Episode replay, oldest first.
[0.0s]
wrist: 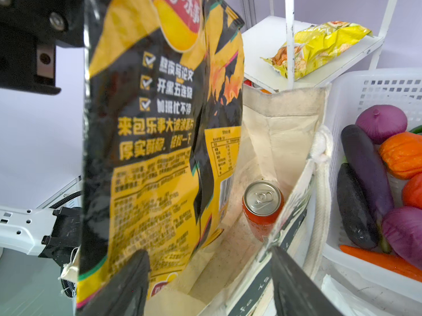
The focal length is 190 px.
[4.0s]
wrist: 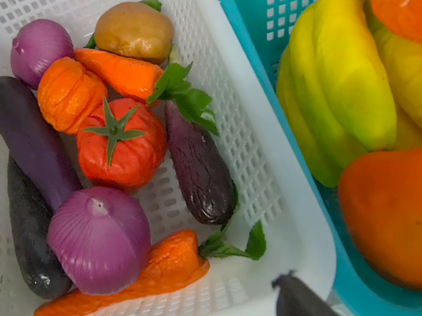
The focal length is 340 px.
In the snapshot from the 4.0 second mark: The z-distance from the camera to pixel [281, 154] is 21 centimeters.
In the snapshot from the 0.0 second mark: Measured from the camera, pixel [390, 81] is 36 centimeters away.
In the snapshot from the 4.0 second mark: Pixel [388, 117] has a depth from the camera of 23 centimeters.
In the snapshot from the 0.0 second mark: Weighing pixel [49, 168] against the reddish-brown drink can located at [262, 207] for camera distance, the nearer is the reddish-brown drink can located at [262, 207].
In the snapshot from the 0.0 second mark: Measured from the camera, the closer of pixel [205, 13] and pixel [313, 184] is pixel [205, 13].
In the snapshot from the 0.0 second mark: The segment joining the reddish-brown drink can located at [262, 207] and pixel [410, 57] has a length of 47 centimeters.
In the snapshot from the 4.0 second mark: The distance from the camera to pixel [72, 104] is 28 centimeters.
